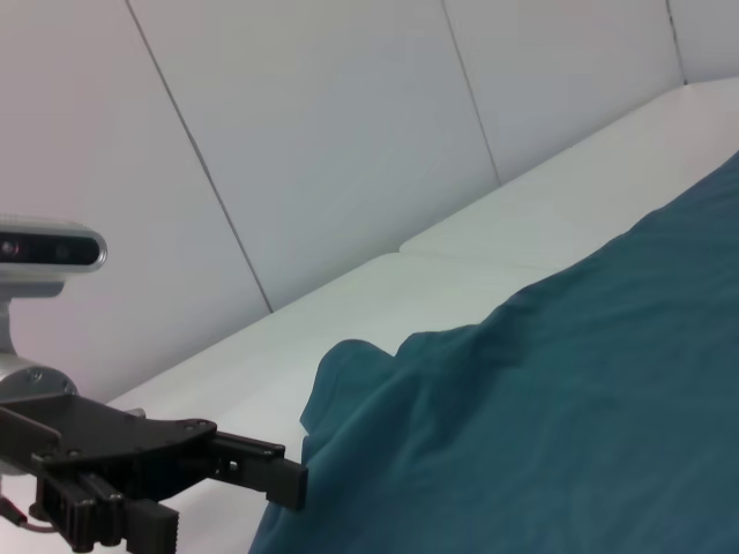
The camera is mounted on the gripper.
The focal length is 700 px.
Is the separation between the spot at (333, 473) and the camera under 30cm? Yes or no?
no
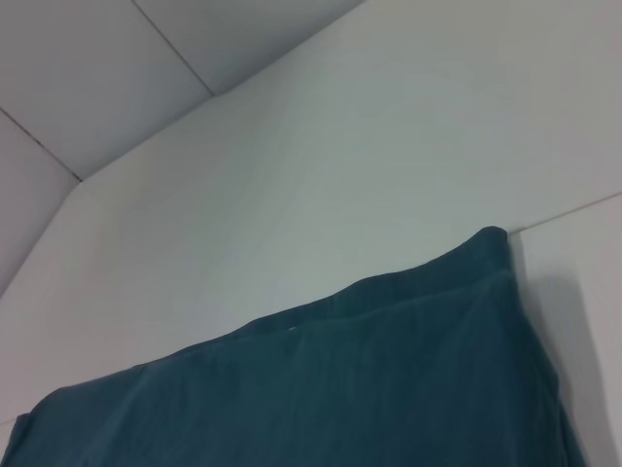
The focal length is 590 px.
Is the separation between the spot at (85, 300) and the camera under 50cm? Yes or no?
no
